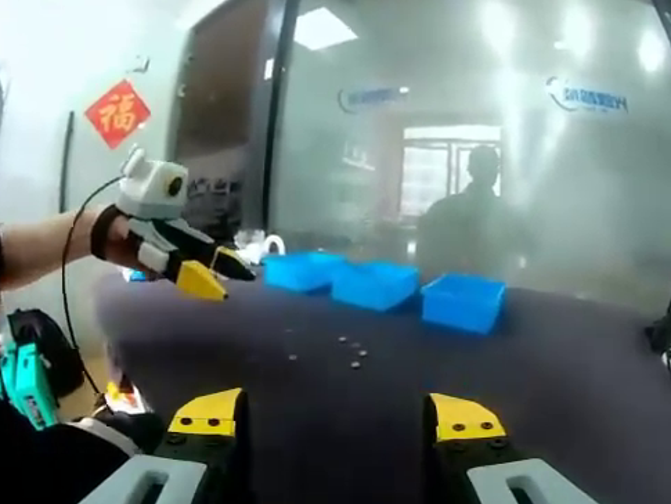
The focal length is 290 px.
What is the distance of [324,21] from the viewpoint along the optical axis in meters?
0.873

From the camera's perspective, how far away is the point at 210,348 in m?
0.305

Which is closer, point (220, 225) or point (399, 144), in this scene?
point (399, 144)

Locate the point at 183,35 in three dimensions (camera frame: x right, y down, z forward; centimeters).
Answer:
(-103.6, -146.9, 137.3)

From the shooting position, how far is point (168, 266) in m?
0.241

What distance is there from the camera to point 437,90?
0.696m

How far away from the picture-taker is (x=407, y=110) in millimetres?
757

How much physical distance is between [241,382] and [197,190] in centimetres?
147.5

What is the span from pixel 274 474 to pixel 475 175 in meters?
0.748

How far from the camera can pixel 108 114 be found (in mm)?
1177

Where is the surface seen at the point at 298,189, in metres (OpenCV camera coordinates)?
(-0.133, -0.223, 1.017)

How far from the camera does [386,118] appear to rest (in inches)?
31.41

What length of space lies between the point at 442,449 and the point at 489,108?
31.46 inches

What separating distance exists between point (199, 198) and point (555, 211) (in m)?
1.571

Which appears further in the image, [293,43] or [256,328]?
[293,43]

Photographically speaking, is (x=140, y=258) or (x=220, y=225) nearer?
(x=140, y=258)

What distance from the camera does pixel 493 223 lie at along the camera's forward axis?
666 millimetres

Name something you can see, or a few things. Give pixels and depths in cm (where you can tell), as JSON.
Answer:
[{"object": "bins", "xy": [372, 285], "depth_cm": 47.2}, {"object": "glass wall", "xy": [494, 126]}, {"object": "hardware", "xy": [360, 352], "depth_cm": 32.4}]
